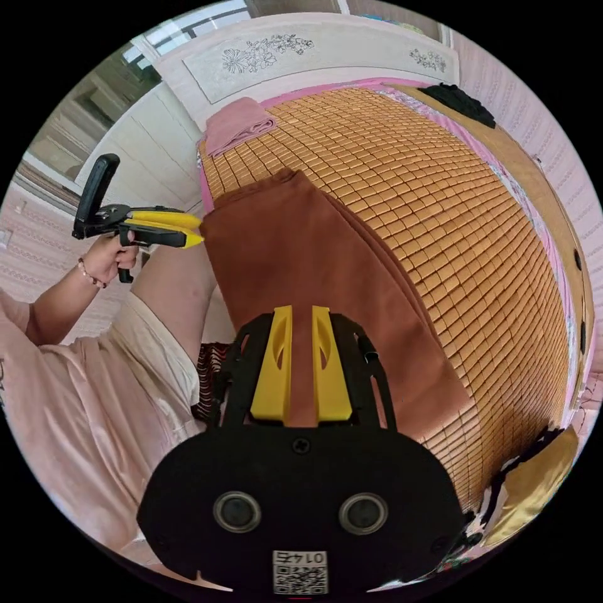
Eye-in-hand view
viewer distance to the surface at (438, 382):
223 mm
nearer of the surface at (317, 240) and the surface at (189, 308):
the surface at (317, 240)
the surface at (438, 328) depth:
259 mm
